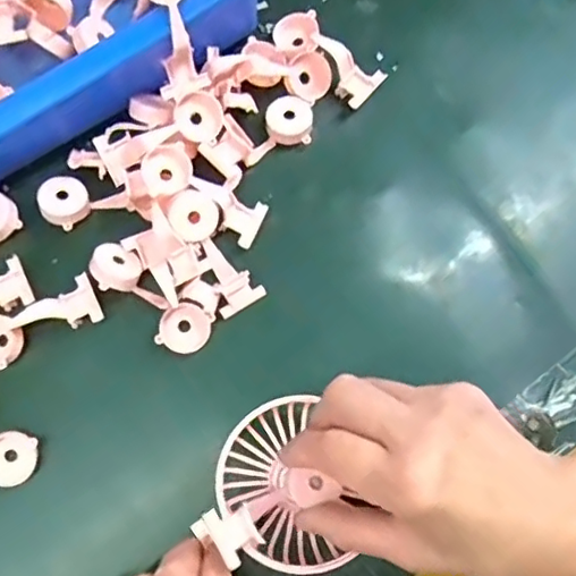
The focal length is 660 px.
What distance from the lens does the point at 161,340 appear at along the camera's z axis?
1.214ft

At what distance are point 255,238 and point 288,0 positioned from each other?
16.8 centimetres

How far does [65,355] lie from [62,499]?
0.080 meters

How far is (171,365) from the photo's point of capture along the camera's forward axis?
0.378m

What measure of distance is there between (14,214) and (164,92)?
11.3 cm

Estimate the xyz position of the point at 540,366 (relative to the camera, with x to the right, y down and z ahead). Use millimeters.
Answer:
(149, 47, 393)

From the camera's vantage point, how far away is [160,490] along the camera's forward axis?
36.4 centimetres

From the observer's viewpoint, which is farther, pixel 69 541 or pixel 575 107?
pixel 575 107

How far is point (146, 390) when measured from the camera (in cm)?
37.4

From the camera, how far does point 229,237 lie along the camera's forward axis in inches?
15.44

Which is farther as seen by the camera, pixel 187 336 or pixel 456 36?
pixel 456 36

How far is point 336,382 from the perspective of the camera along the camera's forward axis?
0.311m

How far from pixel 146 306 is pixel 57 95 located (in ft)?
0.431

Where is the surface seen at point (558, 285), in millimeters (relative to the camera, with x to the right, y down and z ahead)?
(164, -1, 406)

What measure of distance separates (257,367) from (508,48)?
25.7 cm

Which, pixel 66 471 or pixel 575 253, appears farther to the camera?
pixel 575 253

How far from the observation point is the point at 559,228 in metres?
0.415

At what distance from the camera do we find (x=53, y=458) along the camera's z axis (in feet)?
1.175

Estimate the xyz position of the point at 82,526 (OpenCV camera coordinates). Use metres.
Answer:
(-0.113, 0.131, 0.351)

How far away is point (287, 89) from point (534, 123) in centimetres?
15.5

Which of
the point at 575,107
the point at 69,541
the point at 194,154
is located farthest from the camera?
the point at 575,107

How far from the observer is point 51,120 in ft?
1.286

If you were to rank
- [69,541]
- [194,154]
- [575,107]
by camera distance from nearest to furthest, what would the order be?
[69,541]
[194,154]
[575,107]
